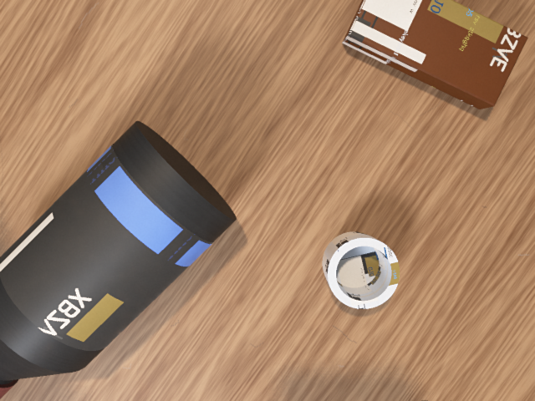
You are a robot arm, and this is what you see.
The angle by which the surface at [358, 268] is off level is 0 degrees.
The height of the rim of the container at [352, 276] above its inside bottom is 0.023 m.
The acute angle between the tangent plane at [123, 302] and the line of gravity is 46 degrees.
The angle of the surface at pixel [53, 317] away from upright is 79 degrees.
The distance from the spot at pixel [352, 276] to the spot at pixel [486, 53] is 0.135 m.
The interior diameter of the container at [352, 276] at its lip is 0.028 m.
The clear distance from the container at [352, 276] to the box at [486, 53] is 0.088 m.
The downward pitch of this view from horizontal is 85 degrees.
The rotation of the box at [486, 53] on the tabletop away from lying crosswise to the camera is 25 degrees.
